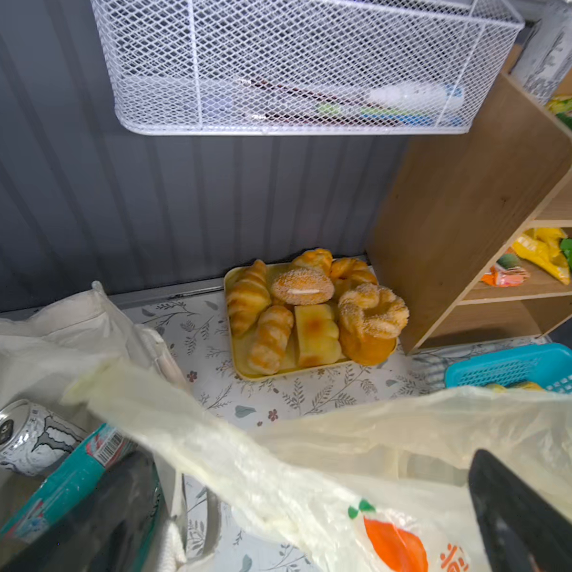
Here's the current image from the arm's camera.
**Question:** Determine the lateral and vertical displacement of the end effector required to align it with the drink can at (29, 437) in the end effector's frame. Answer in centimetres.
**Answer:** left by 27.3, down by 18.0

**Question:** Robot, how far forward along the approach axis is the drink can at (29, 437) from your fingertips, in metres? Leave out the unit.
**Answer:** 0.163

